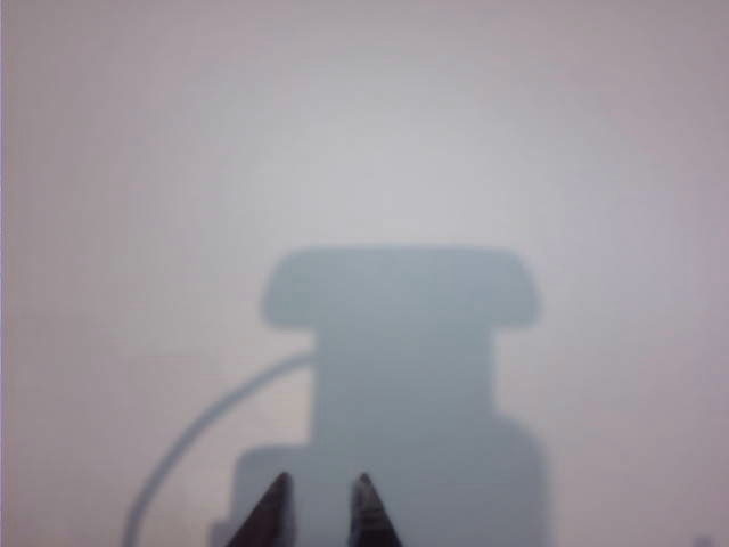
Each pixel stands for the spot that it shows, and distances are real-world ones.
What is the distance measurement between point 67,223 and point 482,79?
0.15 meters

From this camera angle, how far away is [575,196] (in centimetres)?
17.4

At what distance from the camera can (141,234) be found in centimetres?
16.8

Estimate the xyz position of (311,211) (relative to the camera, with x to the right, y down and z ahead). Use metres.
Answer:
(-0.020, -0.020, 0.171)

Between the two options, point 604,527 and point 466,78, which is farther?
point 466,78

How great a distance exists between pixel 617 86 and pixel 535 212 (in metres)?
0.06

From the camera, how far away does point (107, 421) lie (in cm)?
15.5

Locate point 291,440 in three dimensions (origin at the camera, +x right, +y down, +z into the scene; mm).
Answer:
(-24, 50, 155)

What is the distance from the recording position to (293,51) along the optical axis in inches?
7.21

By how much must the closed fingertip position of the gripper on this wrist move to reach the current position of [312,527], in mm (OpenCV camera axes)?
(-8, 36, 54)

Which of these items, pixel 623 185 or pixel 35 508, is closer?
pixel 35 508

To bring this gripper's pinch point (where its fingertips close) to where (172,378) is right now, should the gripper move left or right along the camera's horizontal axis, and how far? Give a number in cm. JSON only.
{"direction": "left", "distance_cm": 5.1}

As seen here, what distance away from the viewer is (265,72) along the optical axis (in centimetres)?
18.1

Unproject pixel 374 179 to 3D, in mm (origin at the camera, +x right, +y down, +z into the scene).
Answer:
(1, -31, 174)

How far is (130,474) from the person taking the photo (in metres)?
0.15

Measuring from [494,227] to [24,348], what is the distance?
152mm

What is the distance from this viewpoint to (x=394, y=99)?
0.18m

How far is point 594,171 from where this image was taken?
0.577 ft

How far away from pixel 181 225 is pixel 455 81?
0.10 m

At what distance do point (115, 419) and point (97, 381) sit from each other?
1.3 cm

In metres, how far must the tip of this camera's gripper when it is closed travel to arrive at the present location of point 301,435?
0.06

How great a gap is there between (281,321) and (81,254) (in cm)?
6.8

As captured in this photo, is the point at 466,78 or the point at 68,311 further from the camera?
the point at 466,78

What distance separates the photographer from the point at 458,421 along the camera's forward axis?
0.16 metres

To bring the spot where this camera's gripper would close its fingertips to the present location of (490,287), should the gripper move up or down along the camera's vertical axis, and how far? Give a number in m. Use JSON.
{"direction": "up", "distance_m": 0.032}
